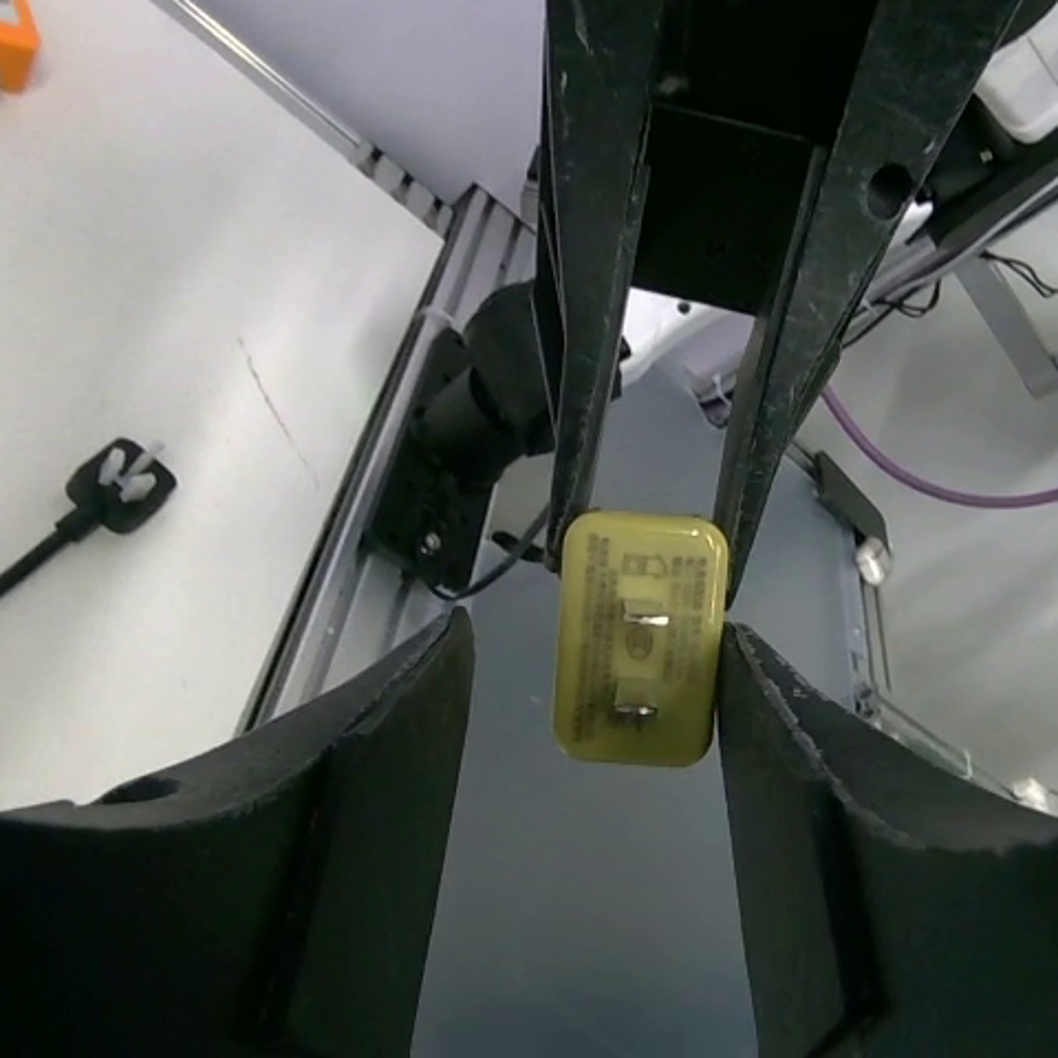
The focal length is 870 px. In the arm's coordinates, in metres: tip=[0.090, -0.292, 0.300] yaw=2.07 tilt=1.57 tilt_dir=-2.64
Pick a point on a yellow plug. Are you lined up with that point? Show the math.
Yellow plug: pixel (642, 574)
Spot straight below the gripper: (592, 637)
Gap right in the picture ≈ -0.005 m (measured parallel to the ground, though from here the point appears right of the landing spot)
Gap up in the picture ≈ 0.002 m
Picture right, in the arm's axes = (cos(yaw), sin(yaw)) = (cos(2.07), sin(2.07)) = (-0.479, 0.878)
Picture up, in the arm's axes = (-sin(yaw), cos(yaw)) = (-0.878, -0.479)
Move = gap right × picture right + gap up × picture up = -0.005 × (-0.479, 0.878) + 0.002 × (-0.878, -0.479) = (0.001, -0.005) m
Target = tip + move = (0.090, -0.292) + (0.001, -0.005) = (0.091, -0.297) m
Length of the move = √(0.001² + (-0.005)²) = 0.005 m
Lined up (within 0.02 m)? 0.005 < 0.02, so yes
